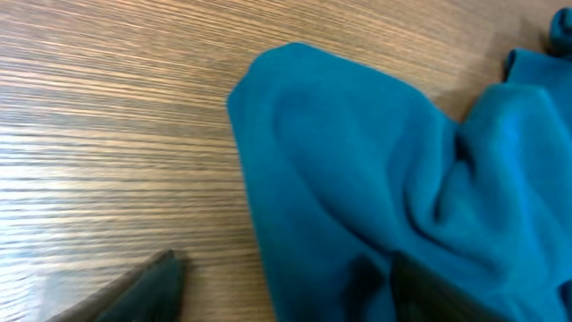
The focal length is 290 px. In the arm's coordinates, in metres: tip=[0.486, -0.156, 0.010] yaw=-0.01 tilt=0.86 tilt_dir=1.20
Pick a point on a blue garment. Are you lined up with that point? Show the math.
Blue garment: at (378, 179)
Going straight down, the gripper lands at: (270, 264)
Gap right in the image ≈ 0.044 m
Gap up in the image ≈ 0.033 m
Image right, in the arm's axes = (cos(yaw), sin(yaw)) = (cos(-0.01), sin(-0.01)) = (1.000, -0.010)
Image up, in the arm's axes = (-sin(yaw), cos(yaw)) = (0.010, 1.000)
Move = gap right * image right + gap up * image up = 0.044 * (1.000, -0.010) + 0.033 * (0.010, 1.000) = (0.044, 0.033) m
New position = tip + move = (0.486, -0.156) + (0.044, 0.033) = (0.530, -0.123) m
Distance to move = sqrt(0.044^2 + 0.033^2) = 0.055 m
Lined up (within 0.02 m)? 0.055 >= 0.02, so no
